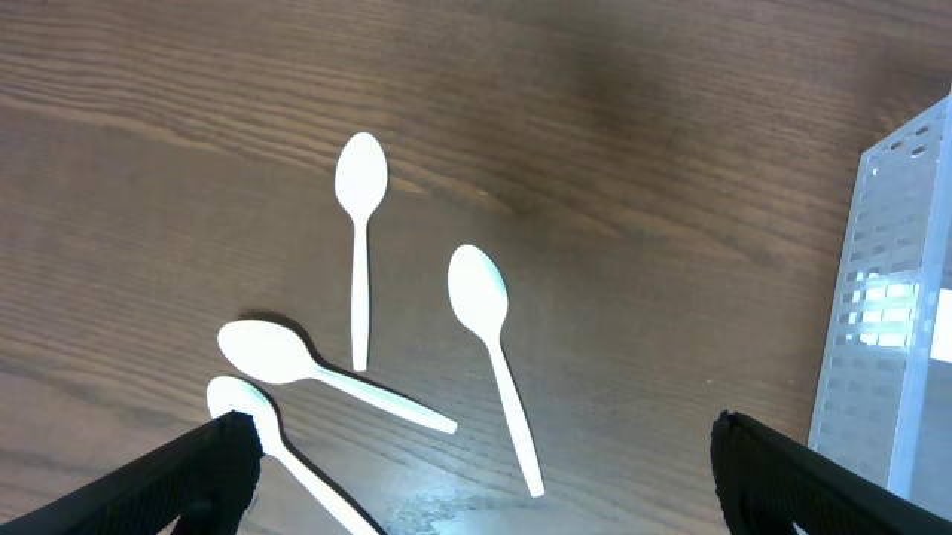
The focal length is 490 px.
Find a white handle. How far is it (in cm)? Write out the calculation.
Pixel: (513, 410)
Edge pixels: (493, 341), (538, 495)
Size in pixels = √((538 − 493)² + (495 − 341)²) = 160 px
Physical size ≈ 10.2 cm
Depth = focal length × physical size / size in pixels = 490 × 10.2 / 160 = 31.2 cm
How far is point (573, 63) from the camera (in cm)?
34.8
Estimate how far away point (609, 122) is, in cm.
33.9
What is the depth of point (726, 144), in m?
0.331
